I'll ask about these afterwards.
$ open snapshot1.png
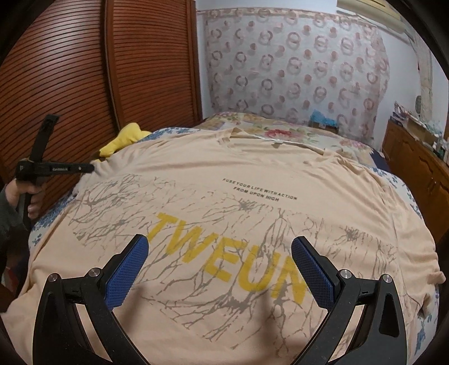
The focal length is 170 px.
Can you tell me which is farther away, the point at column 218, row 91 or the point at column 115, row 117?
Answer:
the point at column 218, row 91
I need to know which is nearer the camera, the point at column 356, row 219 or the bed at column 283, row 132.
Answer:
the point at column 356, row 219
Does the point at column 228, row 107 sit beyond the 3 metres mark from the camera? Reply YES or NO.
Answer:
NO
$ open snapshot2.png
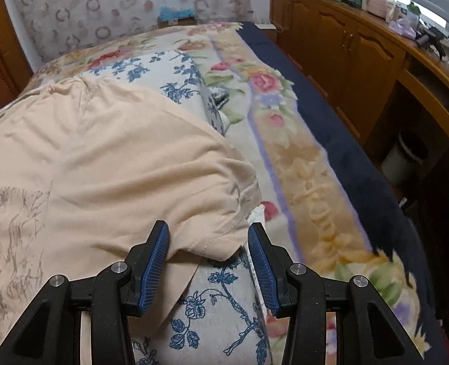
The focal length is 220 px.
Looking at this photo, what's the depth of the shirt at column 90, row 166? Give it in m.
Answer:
about 0.149 metres
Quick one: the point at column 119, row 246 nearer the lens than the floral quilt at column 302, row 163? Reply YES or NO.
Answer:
YES
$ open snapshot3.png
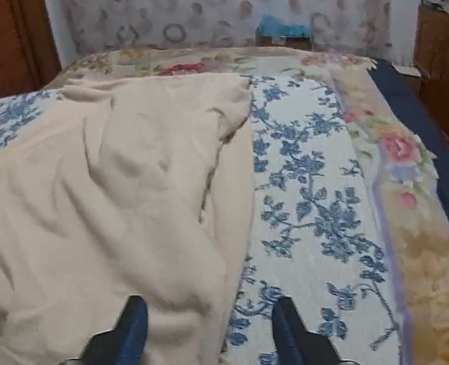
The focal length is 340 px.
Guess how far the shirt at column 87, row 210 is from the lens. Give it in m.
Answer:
about 0.188 metres
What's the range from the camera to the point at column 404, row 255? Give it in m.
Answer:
about 0.507 metres
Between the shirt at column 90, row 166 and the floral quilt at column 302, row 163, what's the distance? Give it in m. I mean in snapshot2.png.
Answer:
about 0.449 metres
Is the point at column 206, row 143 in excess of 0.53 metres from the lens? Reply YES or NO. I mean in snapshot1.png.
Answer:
NO
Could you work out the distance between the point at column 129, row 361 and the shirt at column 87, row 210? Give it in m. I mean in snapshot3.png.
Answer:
about 0.125 metres
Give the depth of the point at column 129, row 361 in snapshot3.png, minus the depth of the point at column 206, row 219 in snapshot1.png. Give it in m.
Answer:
-0.116 metres
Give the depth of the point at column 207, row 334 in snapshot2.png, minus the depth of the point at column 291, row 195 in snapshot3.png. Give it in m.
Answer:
-0.141 metres
